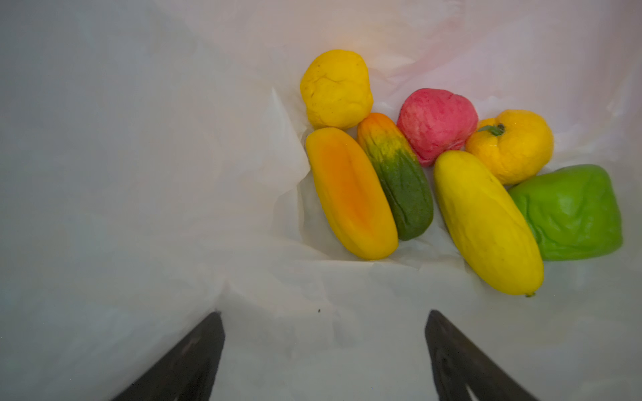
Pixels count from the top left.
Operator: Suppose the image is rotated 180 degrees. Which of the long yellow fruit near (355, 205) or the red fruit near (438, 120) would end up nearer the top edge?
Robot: The long yellow fruit
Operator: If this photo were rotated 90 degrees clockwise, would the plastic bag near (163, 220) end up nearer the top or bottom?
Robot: Top
